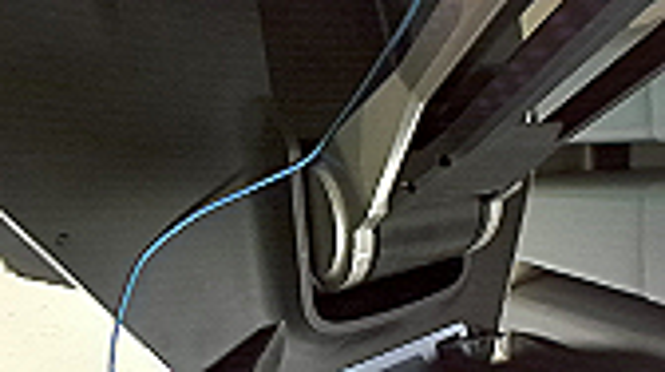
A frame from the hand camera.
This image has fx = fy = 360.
camera proximity pixel 302,231 vs pixel 457,41: pixel 457,41
pixel 362,247 / pixel 302,231 distance (m): 0.054
sensor-to-pixel 140,128 distance (m): 0.291
depth at pixel 405,350 (m): 0.389
